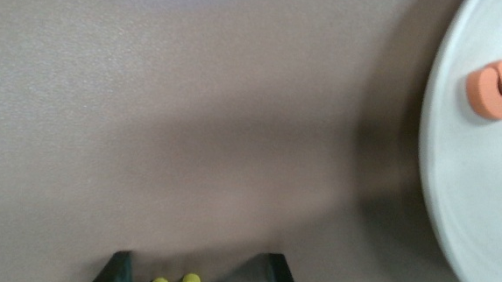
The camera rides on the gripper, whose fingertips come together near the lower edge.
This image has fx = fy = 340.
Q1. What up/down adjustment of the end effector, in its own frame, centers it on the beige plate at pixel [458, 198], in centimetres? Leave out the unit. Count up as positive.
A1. 3.7

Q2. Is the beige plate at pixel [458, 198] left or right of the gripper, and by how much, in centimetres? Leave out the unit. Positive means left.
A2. -11.6

